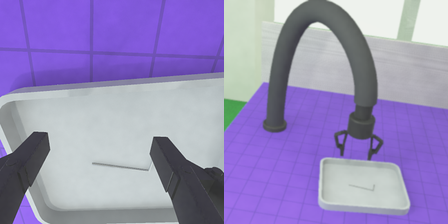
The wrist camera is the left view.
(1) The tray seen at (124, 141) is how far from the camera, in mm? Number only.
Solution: 172
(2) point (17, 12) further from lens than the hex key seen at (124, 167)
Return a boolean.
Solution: False
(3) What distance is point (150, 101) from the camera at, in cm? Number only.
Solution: 15.2
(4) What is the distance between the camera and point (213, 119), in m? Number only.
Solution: 0.165
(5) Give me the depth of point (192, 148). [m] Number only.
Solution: 0.181
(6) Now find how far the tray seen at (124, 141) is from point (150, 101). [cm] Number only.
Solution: 5.7
